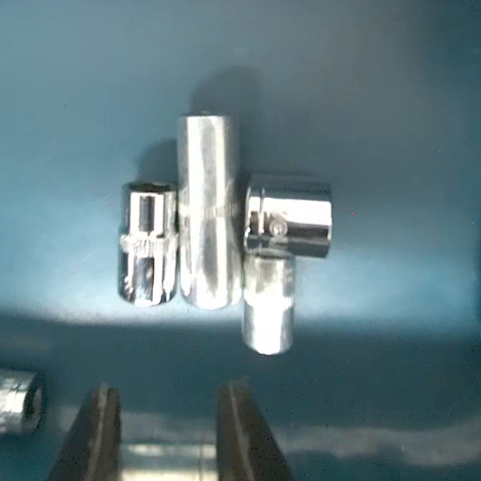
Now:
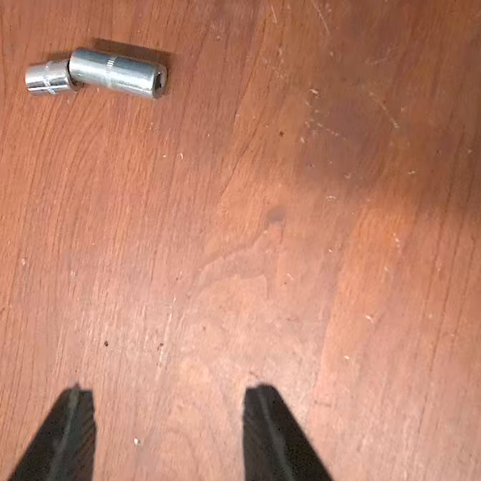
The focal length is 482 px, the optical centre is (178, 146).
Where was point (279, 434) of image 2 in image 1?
on the gripper
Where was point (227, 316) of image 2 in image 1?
out of view
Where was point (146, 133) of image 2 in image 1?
out of view
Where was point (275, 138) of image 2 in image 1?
out of view
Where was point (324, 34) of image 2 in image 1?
out of view
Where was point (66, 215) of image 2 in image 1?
out of view
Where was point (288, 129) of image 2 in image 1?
out of view
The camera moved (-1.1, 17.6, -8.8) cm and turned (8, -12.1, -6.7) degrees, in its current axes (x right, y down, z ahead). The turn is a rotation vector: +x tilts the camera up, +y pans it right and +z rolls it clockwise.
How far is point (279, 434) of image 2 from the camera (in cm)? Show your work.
Same point in image 1: it moves with the camera, so can't triangulate
Depth by eye ≈ 7.9 cm
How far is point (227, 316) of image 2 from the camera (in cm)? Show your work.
Same point in image 1: out of view, so can't triangulate
Depth by eye ≈ 22.2 cm
